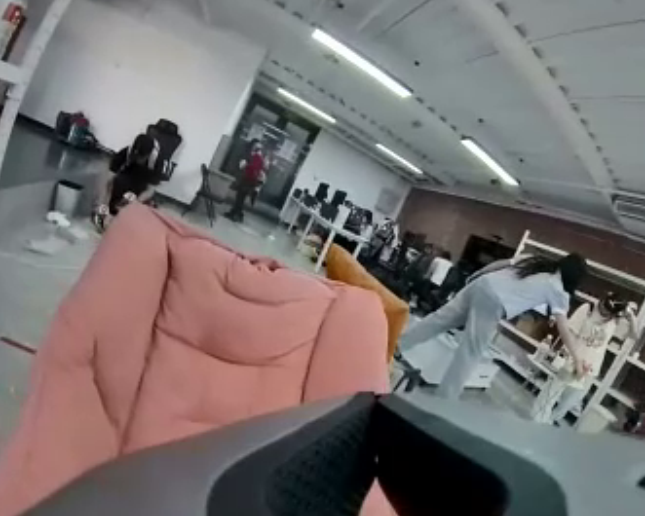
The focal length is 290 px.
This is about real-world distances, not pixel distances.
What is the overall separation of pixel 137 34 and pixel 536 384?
23.094 ft

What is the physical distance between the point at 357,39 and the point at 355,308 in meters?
3.451

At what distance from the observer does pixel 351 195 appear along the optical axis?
4845 mm

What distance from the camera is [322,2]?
250.5 cm

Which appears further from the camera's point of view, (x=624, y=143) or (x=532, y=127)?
(x=532, y=127)

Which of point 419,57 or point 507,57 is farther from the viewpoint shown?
point 419,57

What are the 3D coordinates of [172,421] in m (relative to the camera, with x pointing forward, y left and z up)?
(0.511, 0.296, -0.310)

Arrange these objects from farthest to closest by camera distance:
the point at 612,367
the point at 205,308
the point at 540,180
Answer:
1. the point at 540,180
2. the point at 612,367
3. the point at 205,308

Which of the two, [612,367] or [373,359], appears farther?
[612,367]

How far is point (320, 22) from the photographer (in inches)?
113.50

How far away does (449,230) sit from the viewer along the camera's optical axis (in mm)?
5118

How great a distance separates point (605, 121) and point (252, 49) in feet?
15.523

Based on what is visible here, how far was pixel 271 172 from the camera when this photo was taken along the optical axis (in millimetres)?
4831

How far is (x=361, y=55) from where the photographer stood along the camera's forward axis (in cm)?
255.7

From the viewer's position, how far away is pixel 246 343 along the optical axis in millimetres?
608

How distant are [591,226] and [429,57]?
3396 mm

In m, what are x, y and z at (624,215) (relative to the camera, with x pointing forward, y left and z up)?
(2.442, -3.651, 0.533)

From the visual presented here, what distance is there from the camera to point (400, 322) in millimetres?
880

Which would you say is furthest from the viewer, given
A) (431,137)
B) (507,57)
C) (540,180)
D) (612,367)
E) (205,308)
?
(431,137)

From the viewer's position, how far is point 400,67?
119.60 inches

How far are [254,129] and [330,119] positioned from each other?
1271mm

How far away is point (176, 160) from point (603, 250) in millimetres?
6286

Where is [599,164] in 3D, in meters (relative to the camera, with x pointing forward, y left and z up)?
(2.284, -2.997, 1.056)
